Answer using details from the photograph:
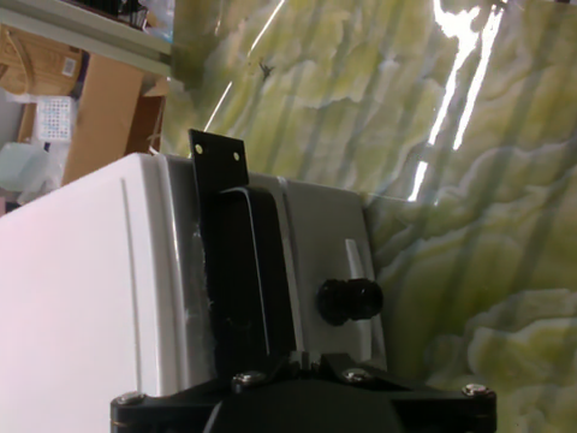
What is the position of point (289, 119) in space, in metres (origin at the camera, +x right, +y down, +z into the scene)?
(0.001, -0.085, 0.477)

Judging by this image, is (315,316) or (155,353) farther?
(315,316)

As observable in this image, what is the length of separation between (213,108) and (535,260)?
0.329 metres

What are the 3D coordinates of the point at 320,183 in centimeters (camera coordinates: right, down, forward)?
(2.7, -2.8, 45.1)

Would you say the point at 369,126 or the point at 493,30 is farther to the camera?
the point at 369,126

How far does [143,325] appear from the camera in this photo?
0.262 m

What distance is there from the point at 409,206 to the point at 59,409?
25.7cm

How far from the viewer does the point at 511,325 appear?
34.3cm

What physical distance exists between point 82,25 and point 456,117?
296 mm

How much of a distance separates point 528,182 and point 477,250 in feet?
0.181

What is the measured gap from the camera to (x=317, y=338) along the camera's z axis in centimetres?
33.2

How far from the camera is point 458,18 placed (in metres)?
0.381

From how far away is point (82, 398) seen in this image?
0.288m

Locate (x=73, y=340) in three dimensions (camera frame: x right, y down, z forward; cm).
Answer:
(-11.4, 6.6, 29.7)

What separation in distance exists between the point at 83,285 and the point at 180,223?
0.068 m

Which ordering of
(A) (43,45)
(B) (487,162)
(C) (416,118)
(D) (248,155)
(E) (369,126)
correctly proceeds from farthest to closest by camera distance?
(A) (43,45)
(D) (248,155)
(E) (369,126)
(C) (416,118)
(B) (487,162)

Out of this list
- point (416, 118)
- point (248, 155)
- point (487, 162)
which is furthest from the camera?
point (248, 155)

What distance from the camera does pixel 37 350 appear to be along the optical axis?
0.322 meters

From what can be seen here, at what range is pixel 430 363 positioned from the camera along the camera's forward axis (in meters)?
0.377

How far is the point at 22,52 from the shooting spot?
53.92 inches

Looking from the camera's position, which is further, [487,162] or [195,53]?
[195,53]

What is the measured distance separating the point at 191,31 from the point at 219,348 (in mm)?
332

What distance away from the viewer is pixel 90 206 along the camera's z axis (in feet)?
0.973
